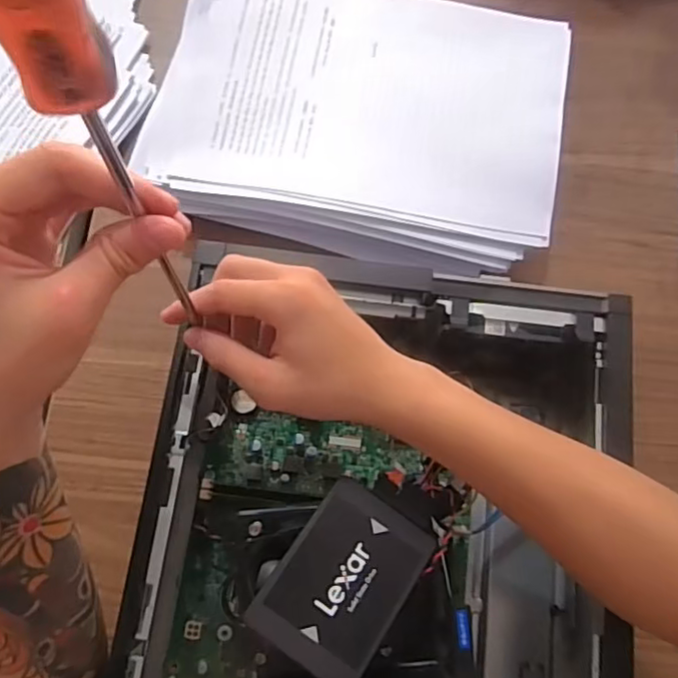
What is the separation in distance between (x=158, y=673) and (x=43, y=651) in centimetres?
12.3

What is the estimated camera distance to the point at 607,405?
388 millimetres

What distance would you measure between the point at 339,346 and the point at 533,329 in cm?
15.6

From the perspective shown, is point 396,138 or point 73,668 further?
point 396,138

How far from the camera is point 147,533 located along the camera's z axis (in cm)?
34.8

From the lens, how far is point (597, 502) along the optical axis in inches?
11.97

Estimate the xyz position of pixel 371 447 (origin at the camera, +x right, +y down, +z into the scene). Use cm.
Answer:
(2.4, 8.3, 45.3)

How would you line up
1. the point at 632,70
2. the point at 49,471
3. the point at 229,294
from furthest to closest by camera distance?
the point at 632,70 > the point at 229,294 > the point at 49,471

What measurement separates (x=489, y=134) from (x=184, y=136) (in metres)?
0.243

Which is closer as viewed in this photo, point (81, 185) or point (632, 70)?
point (81, 185)

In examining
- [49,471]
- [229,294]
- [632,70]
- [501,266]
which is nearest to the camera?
[49,471]

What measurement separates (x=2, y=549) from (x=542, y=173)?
447mm

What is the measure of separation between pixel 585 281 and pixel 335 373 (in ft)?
0.938

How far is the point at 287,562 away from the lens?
322mm

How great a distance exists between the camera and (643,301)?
508 mm

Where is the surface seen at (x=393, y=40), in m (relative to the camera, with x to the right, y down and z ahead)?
(0.045, -0.249, 0.551)

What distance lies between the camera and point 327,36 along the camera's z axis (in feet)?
1.795

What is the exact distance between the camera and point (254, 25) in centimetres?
53.8

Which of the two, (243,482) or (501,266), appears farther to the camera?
(501,266)

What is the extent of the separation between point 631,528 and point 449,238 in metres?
0.271

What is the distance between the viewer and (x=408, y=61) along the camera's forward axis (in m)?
0.543

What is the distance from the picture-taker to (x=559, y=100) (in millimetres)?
522

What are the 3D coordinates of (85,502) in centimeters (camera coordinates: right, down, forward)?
(-19.2, 12.4, 44.3)
